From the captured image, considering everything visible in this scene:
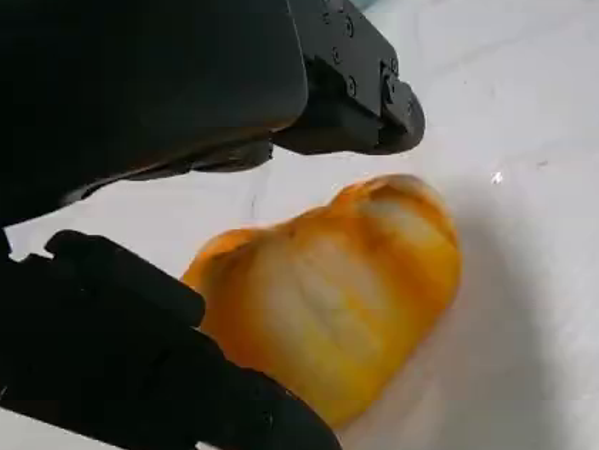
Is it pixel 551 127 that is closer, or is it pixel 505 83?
pixel 551 127

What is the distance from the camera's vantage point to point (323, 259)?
0.506ft

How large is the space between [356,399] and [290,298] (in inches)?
1.32

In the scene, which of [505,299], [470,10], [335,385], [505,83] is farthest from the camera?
[470,10]

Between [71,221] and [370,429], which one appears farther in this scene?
[71,221]

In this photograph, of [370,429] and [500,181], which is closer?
[370,429]

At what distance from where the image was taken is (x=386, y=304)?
156mm

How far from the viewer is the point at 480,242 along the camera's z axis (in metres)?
0.20

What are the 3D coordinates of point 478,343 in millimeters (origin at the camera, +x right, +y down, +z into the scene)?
(54, 36, 166)

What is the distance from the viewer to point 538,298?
0.17 metres

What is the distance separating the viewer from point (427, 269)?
162 mm

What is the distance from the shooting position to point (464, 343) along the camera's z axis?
16.9 centimetres

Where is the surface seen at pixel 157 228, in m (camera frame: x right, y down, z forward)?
(-0.084, 0.003, 0.337)

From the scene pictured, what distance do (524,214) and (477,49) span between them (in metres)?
0.13

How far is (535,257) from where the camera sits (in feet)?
0.59

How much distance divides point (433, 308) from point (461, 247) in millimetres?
42

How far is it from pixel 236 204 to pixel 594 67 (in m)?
0.18

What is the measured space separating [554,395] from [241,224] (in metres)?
0.18

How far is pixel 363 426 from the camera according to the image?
0.17 meters

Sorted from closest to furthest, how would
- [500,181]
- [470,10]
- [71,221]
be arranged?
[500,181] < [470,10] < [71,221]

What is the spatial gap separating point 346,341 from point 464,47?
0.687 feet

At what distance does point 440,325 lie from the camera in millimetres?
179

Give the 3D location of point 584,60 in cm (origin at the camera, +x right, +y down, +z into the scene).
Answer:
(12.1, -7.0, 23.9)
